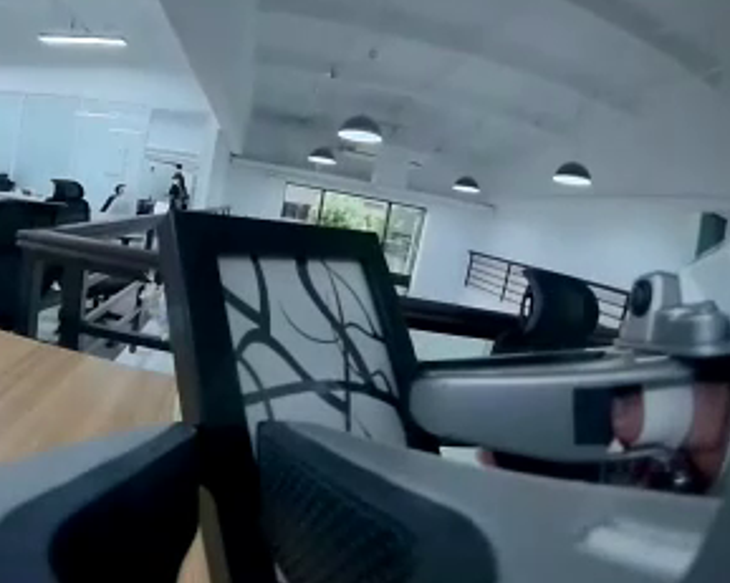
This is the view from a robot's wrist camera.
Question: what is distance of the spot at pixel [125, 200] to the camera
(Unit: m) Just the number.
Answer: 4.60

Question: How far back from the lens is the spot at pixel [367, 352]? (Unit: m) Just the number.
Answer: 0.16

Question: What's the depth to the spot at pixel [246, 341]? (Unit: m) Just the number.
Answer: 0.12

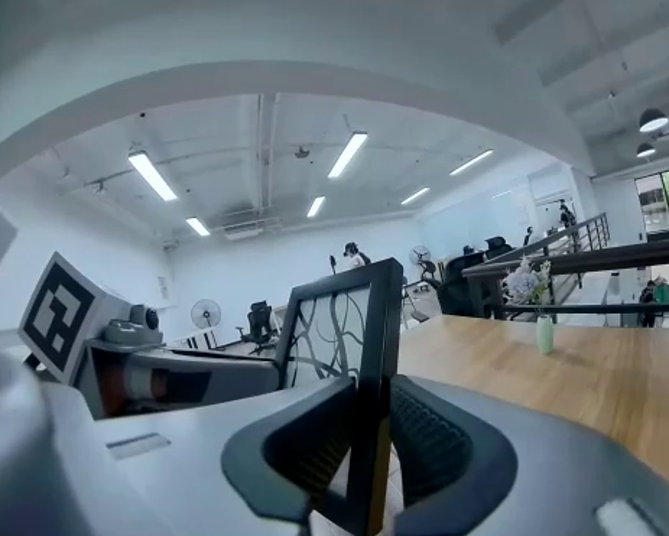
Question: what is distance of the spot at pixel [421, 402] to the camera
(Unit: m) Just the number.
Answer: 0.07

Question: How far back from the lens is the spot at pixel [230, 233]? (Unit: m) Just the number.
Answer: 5.57

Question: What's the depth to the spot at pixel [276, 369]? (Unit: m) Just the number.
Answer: 0.15

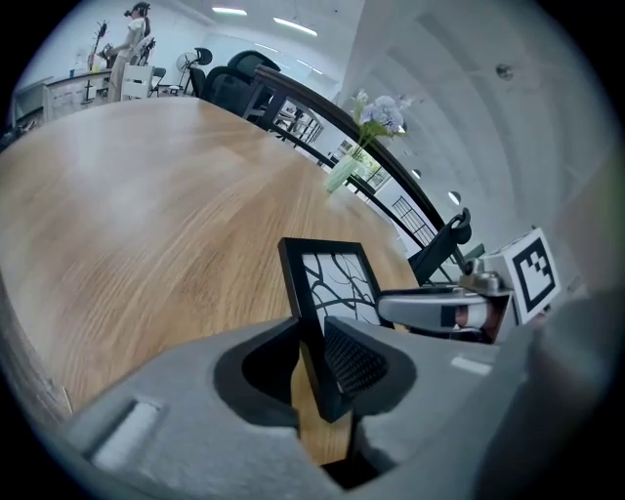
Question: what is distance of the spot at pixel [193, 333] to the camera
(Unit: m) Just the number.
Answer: 0.08

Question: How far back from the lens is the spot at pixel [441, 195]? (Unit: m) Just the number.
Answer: 5.26

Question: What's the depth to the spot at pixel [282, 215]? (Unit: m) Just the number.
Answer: 0.24

